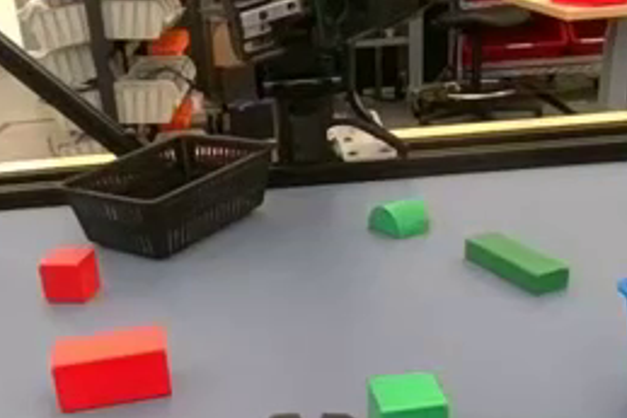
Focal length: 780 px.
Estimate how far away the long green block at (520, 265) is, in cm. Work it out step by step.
Real span ≈ 7.1 cm
Edge pixels: (467, 241), (564, 285)
Span in pixels = √((564 − 467)² + (285 − 241)²) = 107 px
Distance from the camera = focal length × real span / span in pixels = 780 × 7.1 / 107 = 51.8 cm
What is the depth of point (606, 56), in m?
2.431
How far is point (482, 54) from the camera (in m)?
3.785
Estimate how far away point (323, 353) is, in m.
0.437
